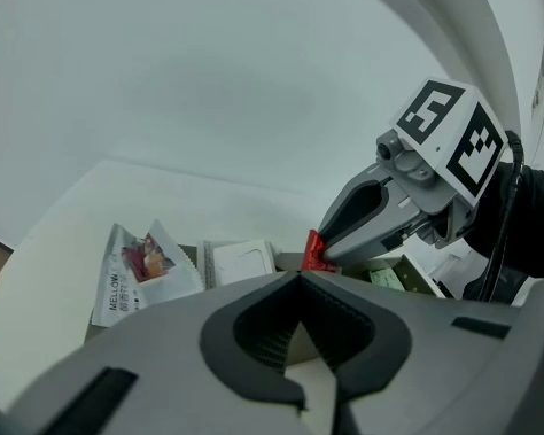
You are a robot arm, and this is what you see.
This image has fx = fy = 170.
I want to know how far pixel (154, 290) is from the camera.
11.5 cm, roughly.

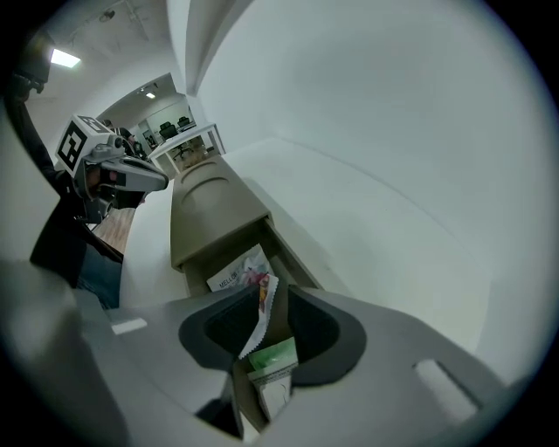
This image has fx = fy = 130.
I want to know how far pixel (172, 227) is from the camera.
14.4 cm, roughly.

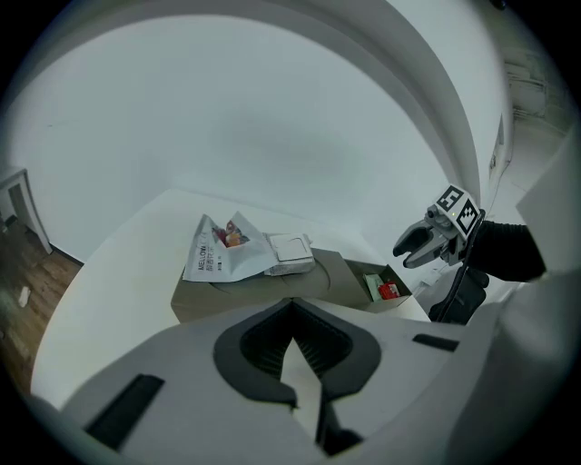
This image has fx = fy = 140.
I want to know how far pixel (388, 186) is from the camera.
51.9 cm, roughly.

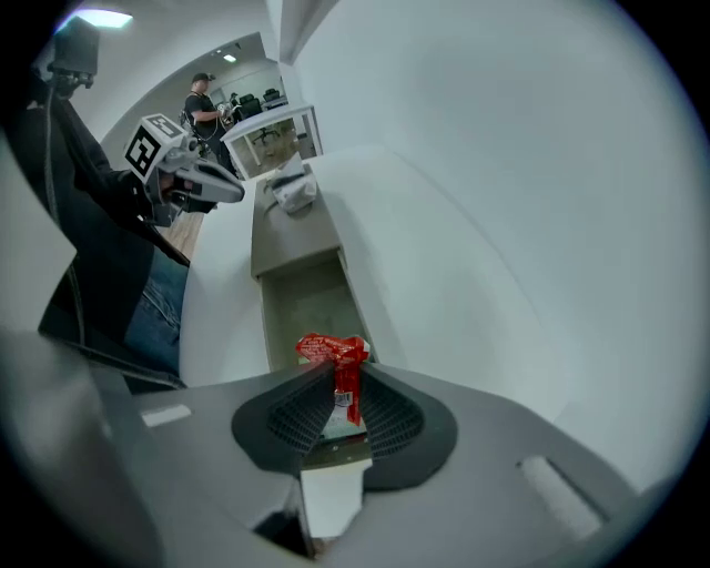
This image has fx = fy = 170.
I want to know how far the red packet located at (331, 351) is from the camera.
11.5 cm, roughly.

